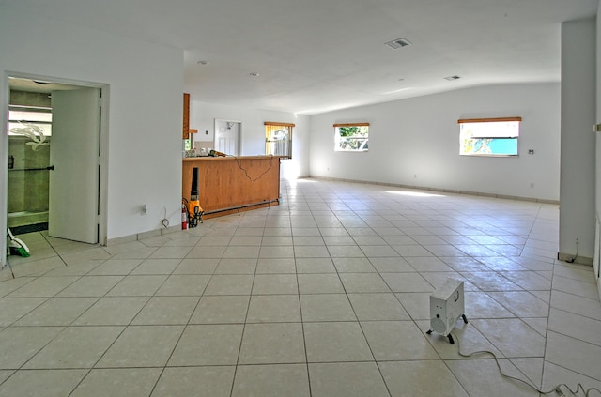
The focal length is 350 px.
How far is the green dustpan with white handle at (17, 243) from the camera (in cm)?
353.7
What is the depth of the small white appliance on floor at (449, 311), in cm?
205.9
